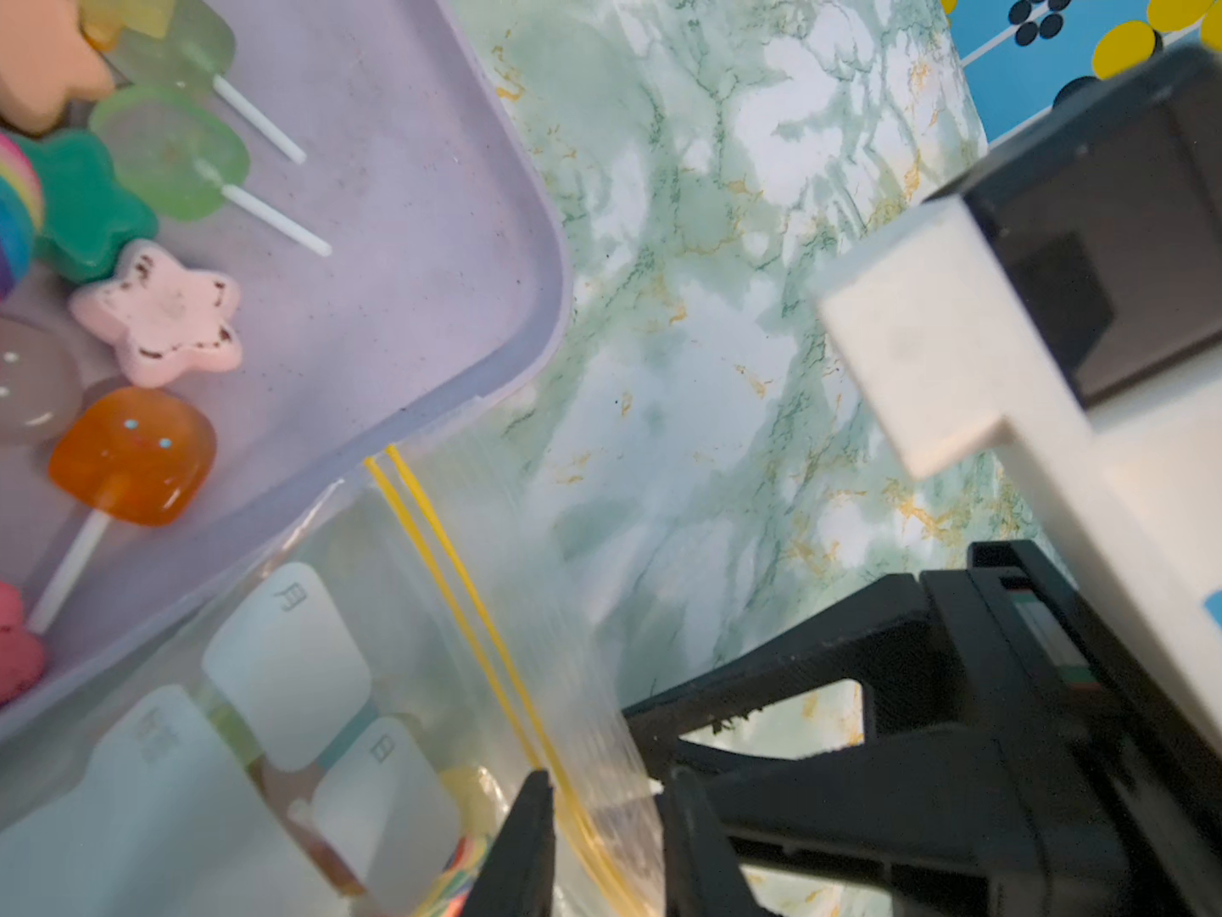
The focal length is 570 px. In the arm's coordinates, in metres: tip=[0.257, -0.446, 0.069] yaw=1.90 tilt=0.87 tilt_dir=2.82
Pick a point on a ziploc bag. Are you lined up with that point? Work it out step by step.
Ziploc bag: pixel (252, 853)
Going straight down, the gripper lands at: (475, 738)
Offset right in the picture ~ -0.048 m
Offset up in the picture ~ -0.002 m
Picture right, in the arm's axes = (cos(yaw), sin(yaw)) = (cos(1.90), sin(1.90)) = (-0.323, 0.946)
Picture up, in the arm's axes = (-sin(yaw), cos(yaw)) = (-0.946, -0.323)
Move = offset right * picture right + offset up * picture up = -0.048 * (-0.323, 0.946) + (-0.002) * (-0.946, -0.323) = (0.017, -0.045) m
Target = tip + move = (0.257, -0.446) + (0.017, -0.045) = (0.274, -0.491) m
Distance to move = sqrt(0.017**2 + (-0.045)**2) = 0.048 m
Lined up (within 0.02 m)? 0.048 >= 0.02, so no
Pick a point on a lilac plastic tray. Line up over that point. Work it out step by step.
Lilac plastic tray: pixel (393, 330)
Going straight down, the gripper lands at: (475, 738)
Offset right in the picture ~ -0.026 m
Offset up in the picture ~ 0.089 m
Picture right, in the arm's axes = (cos(yaw), sin(yaw)) = (cos(1.90), sin(1.90)) = (-0.323, 0.946)
Picture up, in the arm's axes = (-sin(yaw), cos(yaw)) = (-0.946, -0.323)
Move = offset right * picture right + offset up * picture up = -0.026 * (-0.323, 0.946) + 0.089 * (-0.946, -0.323) = (-0.076, -0.053) m
Target = tip + move = (0.257, -0.446) + (-0.076, -0.053) = (0.181, -0.499) m
Distance to move = sqrt((-0.076)**2 + (-0.053)**2) = 0.093 m
Lined up to begin with (within 0.02 m)? 0.093 >= 0.02, so no
